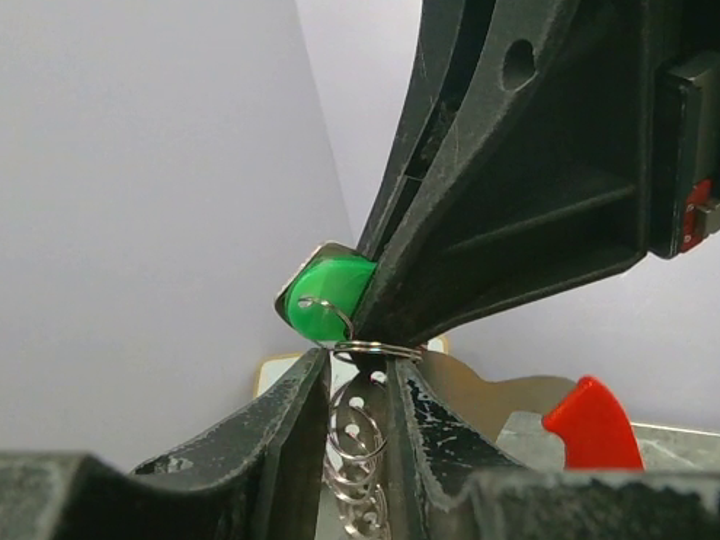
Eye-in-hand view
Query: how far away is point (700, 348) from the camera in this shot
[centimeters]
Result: 69.6 cm.
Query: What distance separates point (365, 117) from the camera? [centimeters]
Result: It's about 91.4 cm away.
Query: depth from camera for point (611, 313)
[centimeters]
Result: It's 75.8 cm away.
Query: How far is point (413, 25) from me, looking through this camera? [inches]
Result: The depth is 31.8 in.
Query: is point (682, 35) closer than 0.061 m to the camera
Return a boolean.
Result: false
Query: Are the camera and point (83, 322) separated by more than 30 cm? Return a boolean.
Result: true
